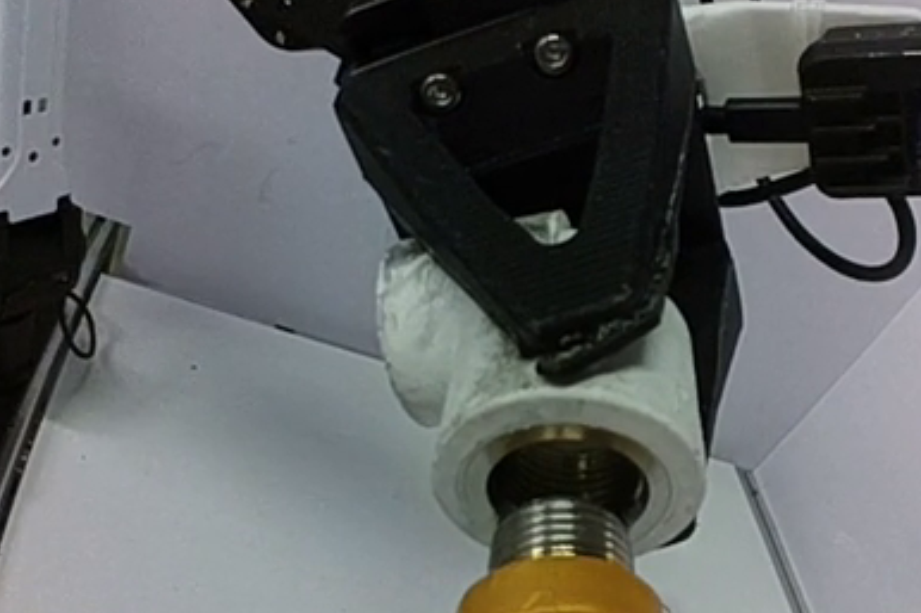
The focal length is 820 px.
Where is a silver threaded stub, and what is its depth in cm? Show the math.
Position in the image: (554, 528)
Edge pixels: (494, 534), (628, 532)
Span in pixels = sqrt((628 - 494)^2 + (534 - 532)^2) = 134 px
Actual span: about 1.7 cm
Distance from the camera = focal length * actual span / span in pixels = 820 * 1.7 / 134 = 10.4 cm
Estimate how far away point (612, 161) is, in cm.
11.4
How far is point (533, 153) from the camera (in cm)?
14.4
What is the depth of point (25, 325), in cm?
45.5
